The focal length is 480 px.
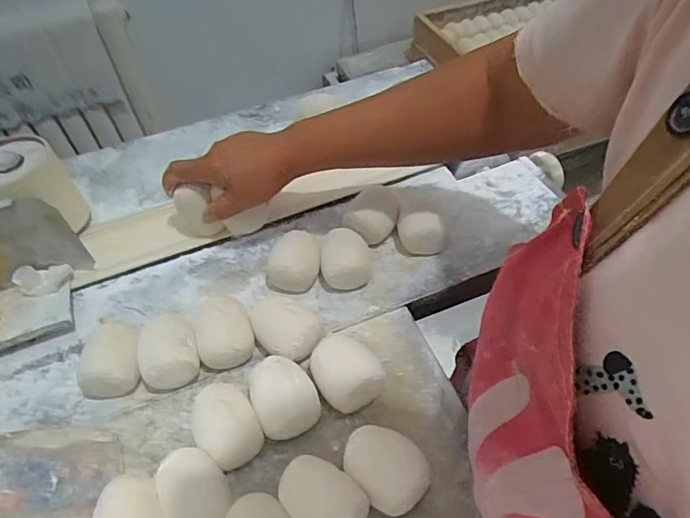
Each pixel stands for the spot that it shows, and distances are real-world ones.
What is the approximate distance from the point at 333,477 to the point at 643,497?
0.678 ft

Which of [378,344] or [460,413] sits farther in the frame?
[378,344]

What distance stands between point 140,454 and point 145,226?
0.875 feet

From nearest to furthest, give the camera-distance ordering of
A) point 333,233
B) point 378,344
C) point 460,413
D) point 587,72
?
1. point 587,72
2. point 460,413
3. point 378,344
4. point 333,233

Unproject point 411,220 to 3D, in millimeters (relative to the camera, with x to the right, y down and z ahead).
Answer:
(68, -39, 487)

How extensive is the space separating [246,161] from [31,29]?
2.905 feet

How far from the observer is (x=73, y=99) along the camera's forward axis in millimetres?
1155

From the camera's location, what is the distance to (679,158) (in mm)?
204

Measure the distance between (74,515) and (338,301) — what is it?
0.897 ft

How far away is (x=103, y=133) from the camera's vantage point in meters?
1.244

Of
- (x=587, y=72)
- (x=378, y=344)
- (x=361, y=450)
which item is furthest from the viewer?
(x=378, y=344)

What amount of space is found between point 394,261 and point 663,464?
336mm

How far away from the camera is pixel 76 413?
421mm

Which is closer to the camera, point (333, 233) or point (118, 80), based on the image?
point (333, 233)

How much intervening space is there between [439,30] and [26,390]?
1.412 meters

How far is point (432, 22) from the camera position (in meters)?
1.405

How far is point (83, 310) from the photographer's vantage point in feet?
1.603

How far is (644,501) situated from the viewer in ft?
0.682

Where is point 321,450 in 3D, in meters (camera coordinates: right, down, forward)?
(-0.020, 0.158, 0.393)

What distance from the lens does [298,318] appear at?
42.3 cm

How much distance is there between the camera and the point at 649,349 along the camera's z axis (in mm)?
203

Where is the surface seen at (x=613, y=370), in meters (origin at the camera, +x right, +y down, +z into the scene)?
(0.122, 0.050, 0.217)
